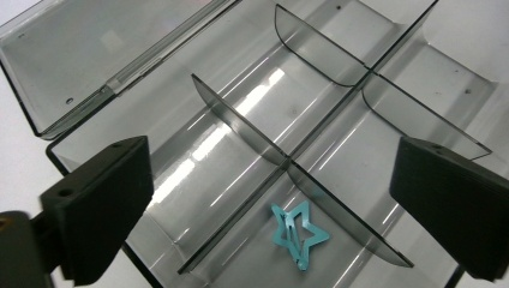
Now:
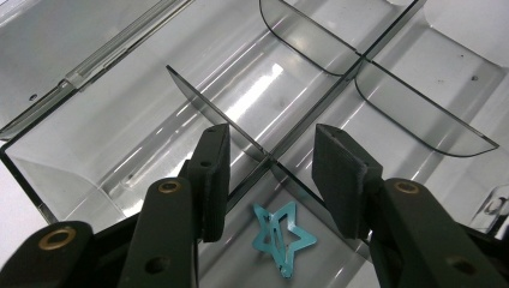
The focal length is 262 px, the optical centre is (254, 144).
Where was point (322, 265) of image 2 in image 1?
[334, 260]
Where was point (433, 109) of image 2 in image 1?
[434, 119]
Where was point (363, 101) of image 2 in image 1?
[368, 110]
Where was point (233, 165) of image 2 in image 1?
[250, 166]
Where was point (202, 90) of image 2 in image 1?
[222, 97]
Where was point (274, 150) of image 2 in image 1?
[292, 154]
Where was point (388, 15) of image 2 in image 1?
[390, 31]
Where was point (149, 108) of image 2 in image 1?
[170, 113]
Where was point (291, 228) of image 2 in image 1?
[305, 225]
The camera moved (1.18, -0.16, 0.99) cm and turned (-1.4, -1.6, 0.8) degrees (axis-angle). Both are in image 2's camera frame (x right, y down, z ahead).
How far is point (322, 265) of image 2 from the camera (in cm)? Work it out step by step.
Match in image 1: (334, 260)
Lens distortion: small
Corrected for the turn = (334, 260) rotated by (1.4, 1.6, -0.8) degrees = (343, 252)
Parallax in x = 343 - 322 = 21 px
Pixels from centre = 343 - 254 = 89 px
Depth = (focal length * move right - pixels from centre * move ahead) / parallax = (262 * 1.18 - 89 * 0.99) / 21 = (309.16 - 88.11) / 21 = 221.05 / 21 = 10.5 cm
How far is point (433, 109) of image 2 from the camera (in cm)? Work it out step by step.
Match in image 1: (434, 119)
Lens distortion: small
Corrected for the turn = (434, 119) rotated by (1.4, 1.6, -0.8) degrees = (445, 109)
Parallax in x = 445 - 433 = 12 px
Pixels from centre = 445 - 254 = 191 px
Depth = (focal length * move right - pixels from centre * move ahead) / parallax = (262 * 1.18 - 191 * 0.99) / 12 = (309.16 - 189.09) / 12 = 120.07 / 12 = 10.0 cm
